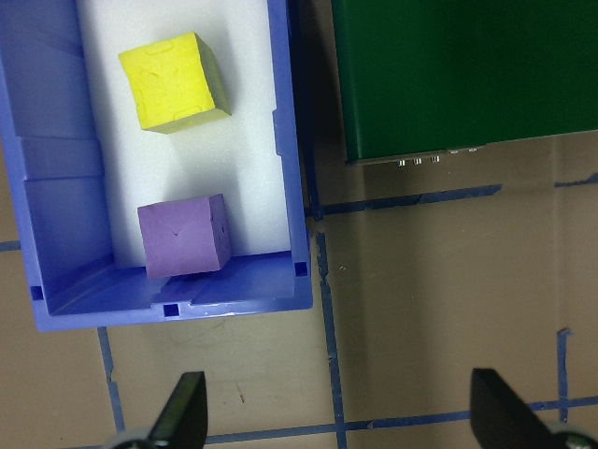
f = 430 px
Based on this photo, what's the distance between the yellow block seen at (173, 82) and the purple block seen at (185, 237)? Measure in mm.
Approximately 119 mm.
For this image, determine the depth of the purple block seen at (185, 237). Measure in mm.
Approximately 347 mm.
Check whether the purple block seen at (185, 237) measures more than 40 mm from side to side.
Yes.
